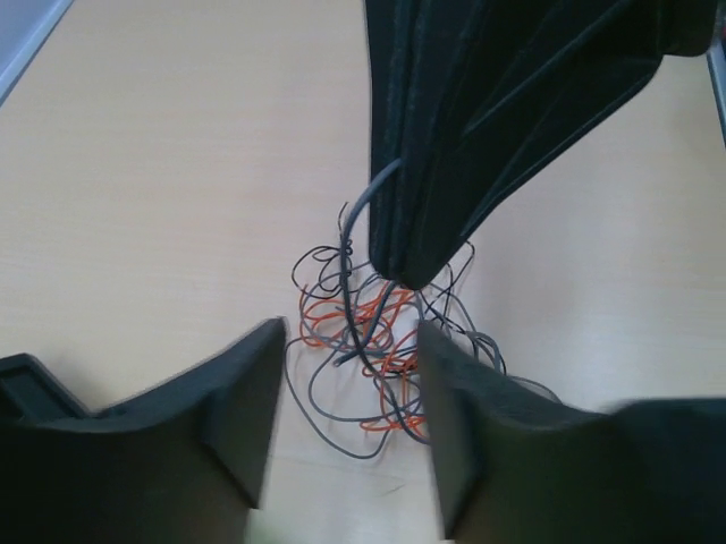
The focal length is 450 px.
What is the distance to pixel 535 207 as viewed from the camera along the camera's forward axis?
0.329 metres

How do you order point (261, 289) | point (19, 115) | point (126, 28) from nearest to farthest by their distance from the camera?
point (261, 289)
point (19, 115)
point (126, 28)

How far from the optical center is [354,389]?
0.956ft

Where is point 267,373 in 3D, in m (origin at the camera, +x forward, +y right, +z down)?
(0.117, -0.026, 0.025)

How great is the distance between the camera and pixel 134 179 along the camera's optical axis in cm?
41.0

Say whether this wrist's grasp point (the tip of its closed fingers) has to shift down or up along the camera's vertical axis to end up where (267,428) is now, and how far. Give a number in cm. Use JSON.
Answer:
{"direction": "down", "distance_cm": 2.4}

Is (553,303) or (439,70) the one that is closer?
(439,70)

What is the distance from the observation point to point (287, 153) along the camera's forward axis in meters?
0.393

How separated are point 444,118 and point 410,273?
0.121ft

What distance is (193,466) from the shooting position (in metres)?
0.069

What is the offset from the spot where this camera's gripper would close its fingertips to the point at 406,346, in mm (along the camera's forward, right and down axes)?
(147, 33, 29)

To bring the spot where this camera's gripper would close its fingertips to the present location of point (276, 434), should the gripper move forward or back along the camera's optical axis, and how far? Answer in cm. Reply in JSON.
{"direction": "forward", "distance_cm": 13.8}

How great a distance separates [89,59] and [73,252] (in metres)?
0.271

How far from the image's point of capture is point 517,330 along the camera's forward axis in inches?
11.44

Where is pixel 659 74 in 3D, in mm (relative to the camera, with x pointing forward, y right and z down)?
(366, 245, -170)

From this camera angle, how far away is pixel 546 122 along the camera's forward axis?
106mm

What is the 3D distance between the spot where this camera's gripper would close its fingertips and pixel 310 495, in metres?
0.167

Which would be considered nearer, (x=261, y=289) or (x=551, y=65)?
(x=551, y=65)

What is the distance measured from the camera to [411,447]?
0.270 metres

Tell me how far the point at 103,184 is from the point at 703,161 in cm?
50.5

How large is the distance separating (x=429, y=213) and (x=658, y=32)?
0.065m

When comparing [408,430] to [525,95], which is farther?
[408,430]

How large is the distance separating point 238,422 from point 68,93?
54.9 centimetres

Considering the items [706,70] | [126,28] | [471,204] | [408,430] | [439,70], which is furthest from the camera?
[126,28]

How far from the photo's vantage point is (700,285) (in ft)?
0.933

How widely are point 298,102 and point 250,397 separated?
1.230 ft

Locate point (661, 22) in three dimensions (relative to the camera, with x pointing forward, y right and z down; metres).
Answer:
(0.096, 0.065, -0.056)
